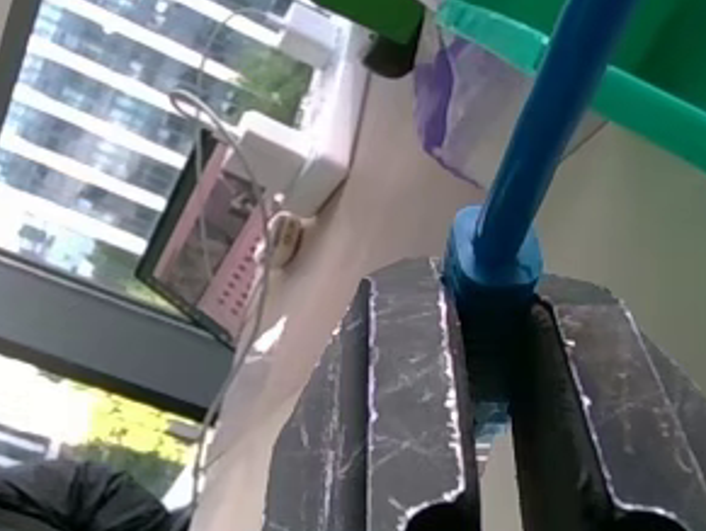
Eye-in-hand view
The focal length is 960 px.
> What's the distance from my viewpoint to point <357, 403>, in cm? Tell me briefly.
Roughly 7.3 centimetres from the viewpoint.
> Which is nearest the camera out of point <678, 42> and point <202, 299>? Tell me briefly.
point <678, 42>
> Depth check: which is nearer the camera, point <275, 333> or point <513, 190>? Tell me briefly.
point <513, 190>
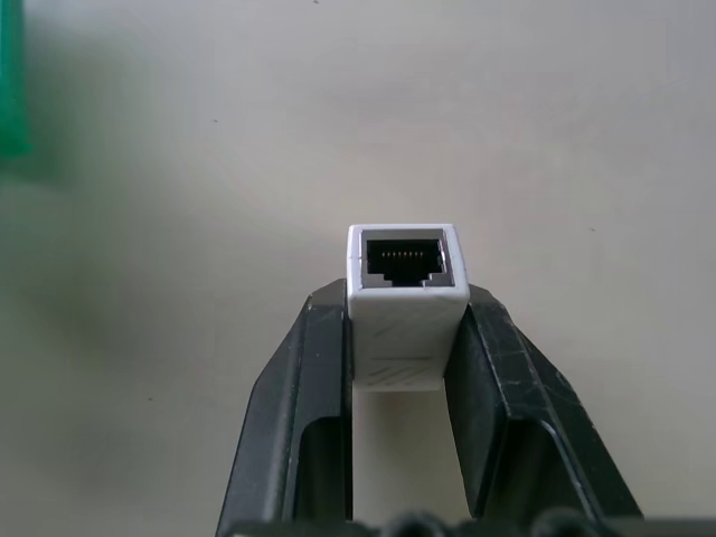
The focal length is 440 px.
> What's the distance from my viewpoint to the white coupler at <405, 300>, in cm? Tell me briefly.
Roughly 7.5 centimetres from the viewpoint.
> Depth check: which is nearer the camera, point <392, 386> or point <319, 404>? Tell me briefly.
point <319, 404>
